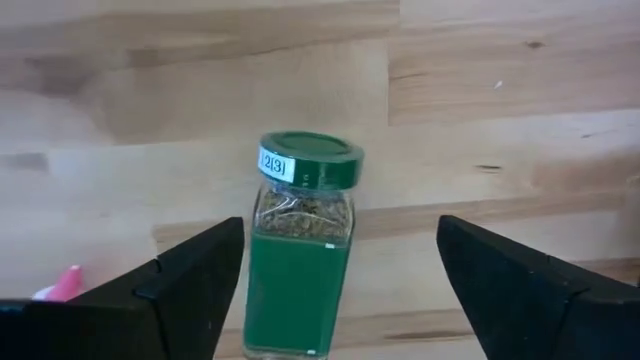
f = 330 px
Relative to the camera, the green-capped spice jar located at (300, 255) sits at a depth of 13.6 centimetres.
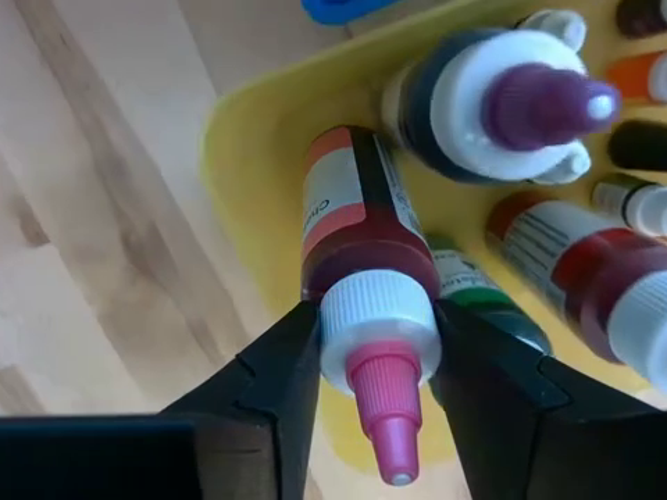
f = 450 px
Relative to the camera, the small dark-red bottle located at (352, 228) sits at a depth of 10.7 centimetres.
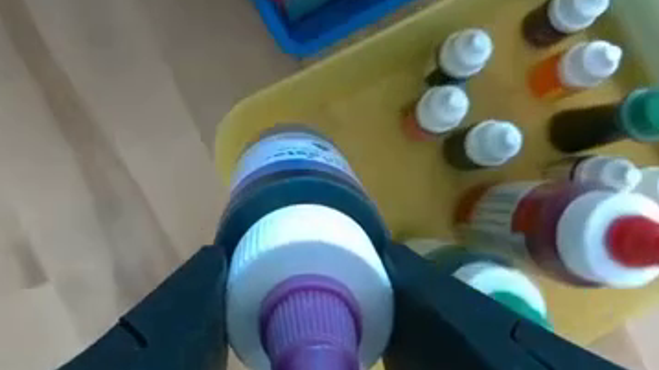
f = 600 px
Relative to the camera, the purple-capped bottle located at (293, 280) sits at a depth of 8.7 centimetres.
